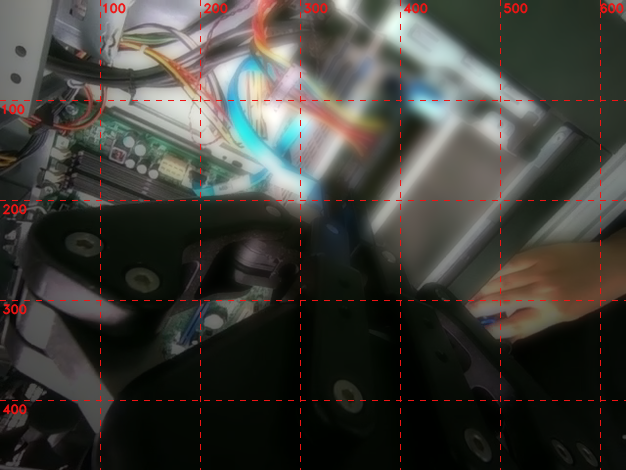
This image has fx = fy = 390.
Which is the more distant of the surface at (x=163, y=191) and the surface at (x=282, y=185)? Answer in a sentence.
Of the surface at (x=163, y=191) and the surface at (x=282, y=185), the more distant from the viewpoint is the surface at (x=163, y=191).
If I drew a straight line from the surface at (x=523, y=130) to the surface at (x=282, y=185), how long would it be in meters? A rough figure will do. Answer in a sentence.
Taking depth into account, the surface at (x=523, y=130) and the surface at (x=282, y=185) are 0.11 meters apart.
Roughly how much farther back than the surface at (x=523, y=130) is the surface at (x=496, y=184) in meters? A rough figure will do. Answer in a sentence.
The distance from the camera to the surface at (x=496, y=184) exceeds that to the surface at (x=523, y=130) by 0.04 meters.
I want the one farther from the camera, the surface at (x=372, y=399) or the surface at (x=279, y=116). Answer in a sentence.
Between the surface at (x=279, y=116) and the surface at (x=372, y=399), the one that lies farther from the camera is the surface at (x=279, y=116).
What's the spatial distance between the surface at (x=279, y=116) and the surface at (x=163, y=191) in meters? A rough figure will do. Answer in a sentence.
Between the surface at (x=279, y=116) and the surface at (x=163, y=191), the distance is 0.11 meters.
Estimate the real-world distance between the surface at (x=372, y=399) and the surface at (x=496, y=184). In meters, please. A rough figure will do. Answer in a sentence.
The direct distance between the surface at (x=372, y=399) and the surface at (x=496, y=184) works out to 0.18 meters.
